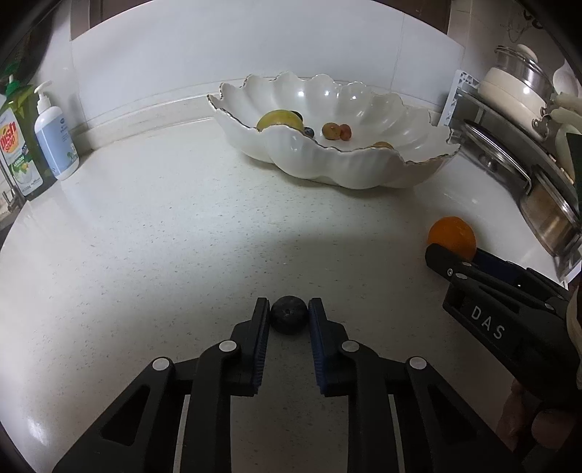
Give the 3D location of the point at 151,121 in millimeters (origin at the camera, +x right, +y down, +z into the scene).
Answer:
(-235, -214, 285)

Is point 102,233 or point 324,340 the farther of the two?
point 102,233

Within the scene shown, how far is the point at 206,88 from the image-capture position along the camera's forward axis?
28.0 cm

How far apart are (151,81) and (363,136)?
0.35m

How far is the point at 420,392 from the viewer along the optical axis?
0.05 m

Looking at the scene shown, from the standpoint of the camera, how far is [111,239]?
153 millimetres

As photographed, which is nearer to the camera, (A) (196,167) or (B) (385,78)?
(A) (196,167)

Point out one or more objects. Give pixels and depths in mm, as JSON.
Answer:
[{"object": "small dark round fruit", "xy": [288, 318], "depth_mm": 114}]

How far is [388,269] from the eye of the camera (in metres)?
0.15

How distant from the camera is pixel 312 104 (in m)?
0.30

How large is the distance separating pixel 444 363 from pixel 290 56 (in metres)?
0.43

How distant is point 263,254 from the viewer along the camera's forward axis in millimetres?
154

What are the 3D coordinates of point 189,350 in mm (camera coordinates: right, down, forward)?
(-57, 59, 110)

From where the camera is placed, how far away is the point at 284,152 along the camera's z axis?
150mm

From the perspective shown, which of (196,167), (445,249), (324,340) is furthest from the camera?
(196,167)

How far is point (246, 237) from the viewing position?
0.16 m

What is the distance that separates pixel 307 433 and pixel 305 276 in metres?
0.10

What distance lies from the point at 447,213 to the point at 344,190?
0.402ft
